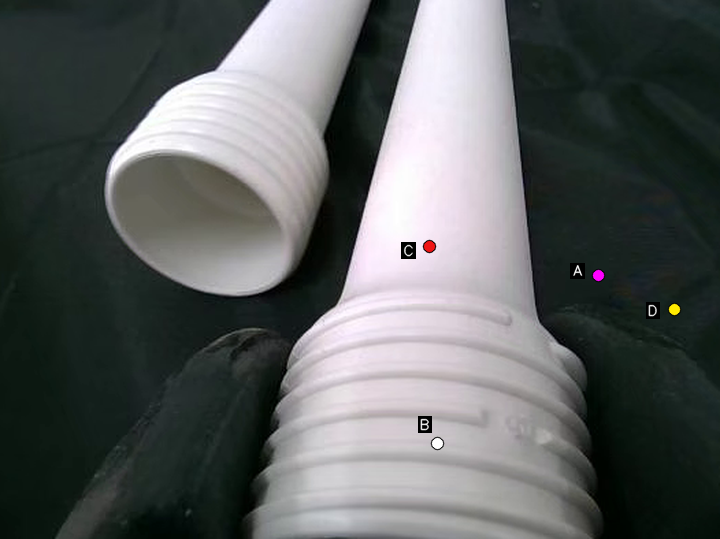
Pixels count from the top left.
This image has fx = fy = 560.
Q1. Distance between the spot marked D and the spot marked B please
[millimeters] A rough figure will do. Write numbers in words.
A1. Ninety millimetres.

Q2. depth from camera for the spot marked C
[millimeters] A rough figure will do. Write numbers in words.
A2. Ninety-one millimetres.

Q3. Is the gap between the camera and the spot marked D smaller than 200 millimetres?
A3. Yes.

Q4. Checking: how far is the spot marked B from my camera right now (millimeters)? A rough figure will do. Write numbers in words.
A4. Fifty-nine millimetres.

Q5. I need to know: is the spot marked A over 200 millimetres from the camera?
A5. No.

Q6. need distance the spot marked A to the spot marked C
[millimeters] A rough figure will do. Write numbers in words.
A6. Sixty-two millimetres.

